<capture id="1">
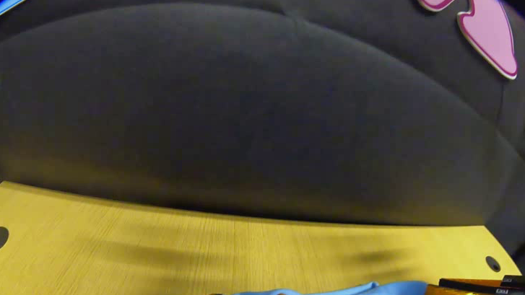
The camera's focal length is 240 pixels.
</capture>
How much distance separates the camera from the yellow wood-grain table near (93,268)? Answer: 14.0cm
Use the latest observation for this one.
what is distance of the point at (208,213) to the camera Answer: 25.3cm
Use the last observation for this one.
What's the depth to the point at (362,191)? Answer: 23.0cm
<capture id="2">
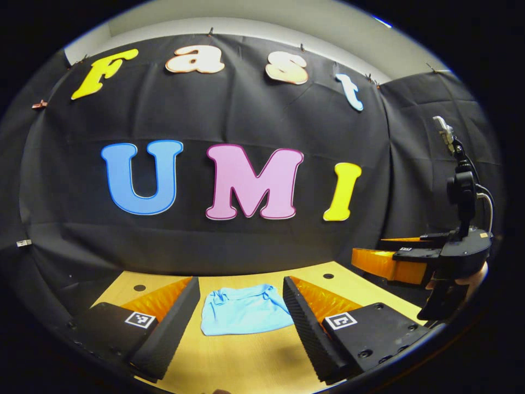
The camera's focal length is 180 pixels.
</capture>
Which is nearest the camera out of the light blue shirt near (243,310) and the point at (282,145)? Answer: the light blue shirt near (243,310)
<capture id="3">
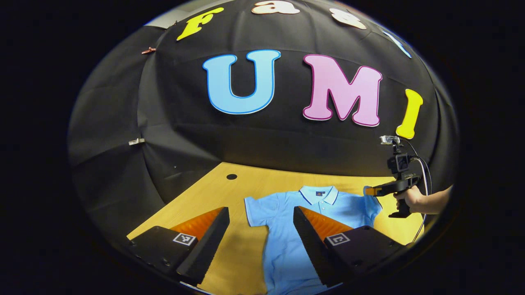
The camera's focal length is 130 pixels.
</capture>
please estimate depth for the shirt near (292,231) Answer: 30.3cm
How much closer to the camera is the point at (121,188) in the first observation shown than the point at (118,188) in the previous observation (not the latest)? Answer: 24.8cm
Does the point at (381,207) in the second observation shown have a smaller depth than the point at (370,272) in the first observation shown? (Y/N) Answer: N
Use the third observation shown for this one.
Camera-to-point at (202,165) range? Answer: 73.9cm
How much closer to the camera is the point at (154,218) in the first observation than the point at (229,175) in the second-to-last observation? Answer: 35.9cm
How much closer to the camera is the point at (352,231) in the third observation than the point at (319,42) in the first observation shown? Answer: 8.2cm
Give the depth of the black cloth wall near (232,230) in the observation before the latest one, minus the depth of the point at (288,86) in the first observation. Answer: 46.2cm
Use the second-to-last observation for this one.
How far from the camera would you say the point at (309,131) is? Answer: 67.0cm
